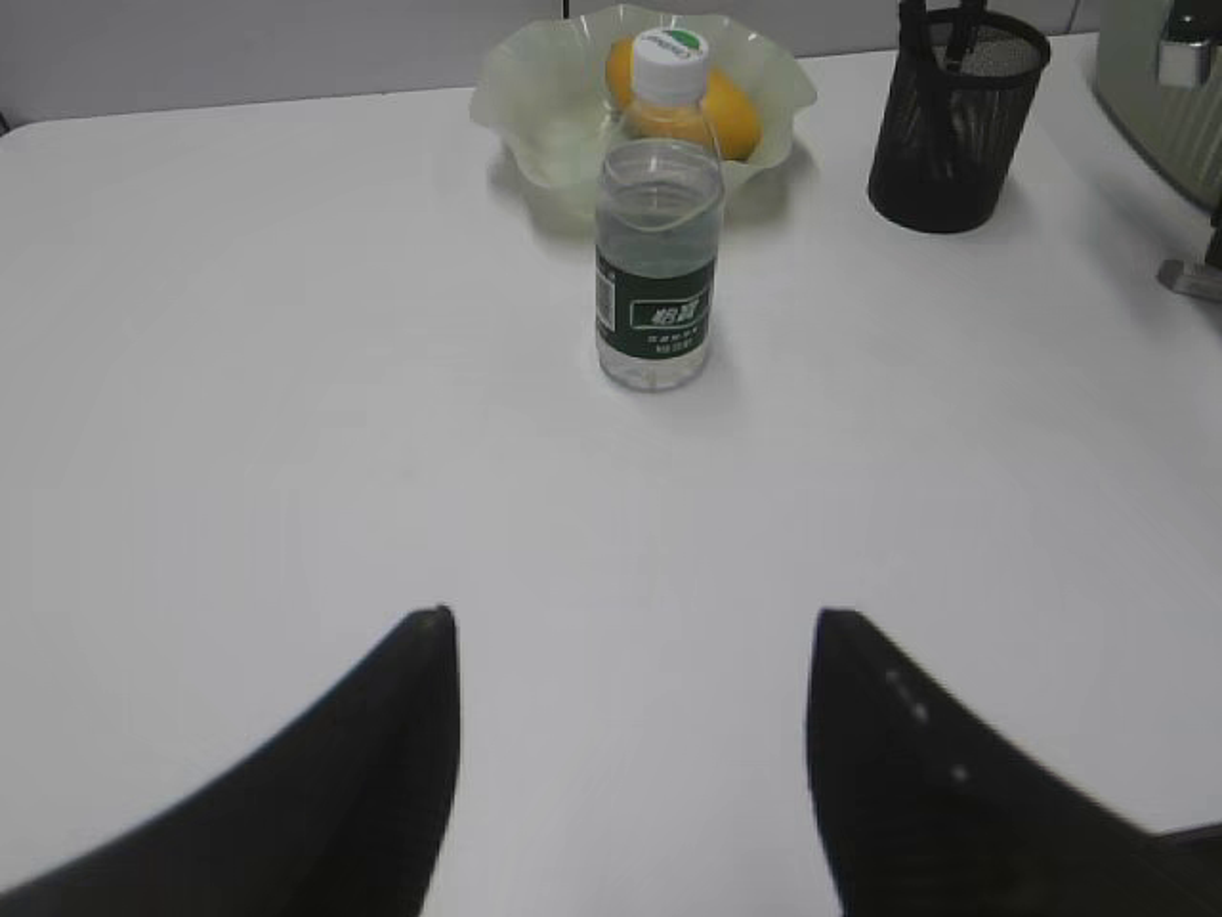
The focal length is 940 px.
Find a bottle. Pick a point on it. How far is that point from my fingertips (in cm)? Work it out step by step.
Where the fingertips would meet: pixel (632, 703), depth ~ 12.0 cm
Bottle: pixel (659, 182), depth ~ 40.0 cm
Forward = object depth - fingertip depth = 40.0 - 12.0 = 28.0 cm
Right of the fingertips ~ 1.8 cm
Down from the fingertips ~ -13.9 cm
Distance = sqrt(forward**2 + right**2 + down**2) = sqrt(28.0**2 + 1.8**2 + (-13.9)**2) = 31.3 cm
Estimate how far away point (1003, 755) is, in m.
0.08
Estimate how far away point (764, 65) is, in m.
0.61
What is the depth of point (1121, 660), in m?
0.38
